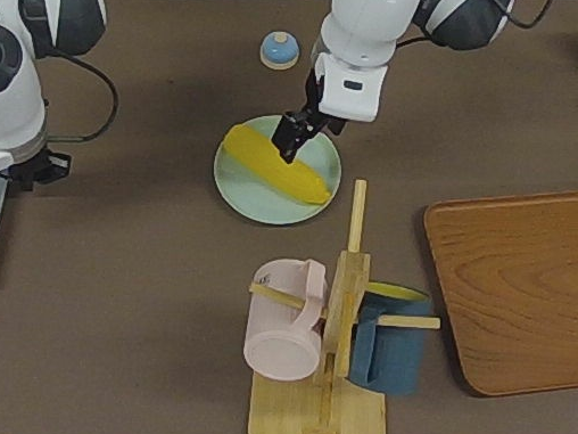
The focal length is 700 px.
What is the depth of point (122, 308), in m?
0.908
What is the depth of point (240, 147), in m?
1.018
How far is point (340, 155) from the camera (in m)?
1.041
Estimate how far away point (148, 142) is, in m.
1.057
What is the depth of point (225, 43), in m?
1.177
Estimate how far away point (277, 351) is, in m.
0.692
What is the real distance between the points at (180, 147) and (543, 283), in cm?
54.1
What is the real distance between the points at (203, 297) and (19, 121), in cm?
34.9
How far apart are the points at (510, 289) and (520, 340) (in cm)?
6.7
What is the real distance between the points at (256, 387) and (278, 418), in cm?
4.4
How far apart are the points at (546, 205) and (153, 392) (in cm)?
59.6
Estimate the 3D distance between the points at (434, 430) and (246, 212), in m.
0.365
